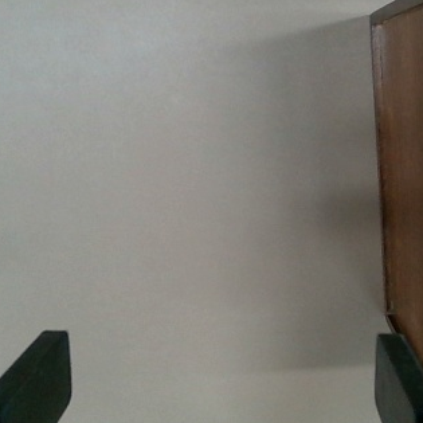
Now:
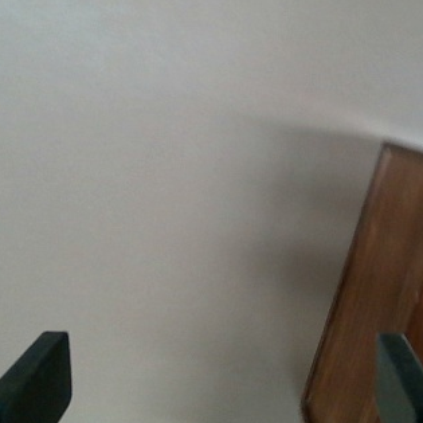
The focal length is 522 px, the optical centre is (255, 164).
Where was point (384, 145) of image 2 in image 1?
[372, 21]
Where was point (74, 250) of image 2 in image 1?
[109, 241]
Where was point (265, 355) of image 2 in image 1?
[332, 278]
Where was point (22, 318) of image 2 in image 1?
[88, 322]
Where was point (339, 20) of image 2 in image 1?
out of view
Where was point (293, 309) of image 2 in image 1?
[343, 223]
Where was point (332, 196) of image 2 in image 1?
[338, 94]
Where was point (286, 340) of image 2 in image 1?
[348, 256]
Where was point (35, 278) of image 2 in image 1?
[85, 280]
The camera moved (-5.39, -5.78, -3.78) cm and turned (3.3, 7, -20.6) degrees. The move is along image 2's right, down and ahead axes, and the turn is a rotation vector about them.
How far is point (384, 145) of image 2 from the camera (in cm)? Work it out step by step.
Same point in image 1: (372, 21)
Lens distortion: small
Corrected for the turn = (372, 21) rotated by (-3.3, -7, 20.6) degrees = (343, 92)
Shift in y = 92 − 145 = -53 px
Pixels from centre = 92 − 164 = -72 px
Depth = (focal length × move down − pixels from centre × move ahead) ÷ shift = (522 × (-5.78) − (-72) × (-3.78)) ÷ (-53) = (-3017.16 − 272.16) ÷ (-53) = -3289.32 ÷ (-53) = 62.1 cm
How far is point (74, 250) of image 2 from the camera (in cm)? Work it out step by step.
Same point in image 1: (109, 241)
Lens distortion: small
Corrected for the turn = (109, 241) rotated by (-3.3, -7, 20.6) degrees = (13, 204)
Shift in x = 13 − 74 = -61 px
Pixels from centre = 13 − 255 = -242 px
Depth = (focal length × move right − pixels from centre × move ahead) ÷ shift = (522 × (-5.39) − (-242) × (-3.78)) ÷ (-61) = (-2813.58 − 914.76) ÷ (-61) = -3728.34 ÷ (-61) = 61.1 cm
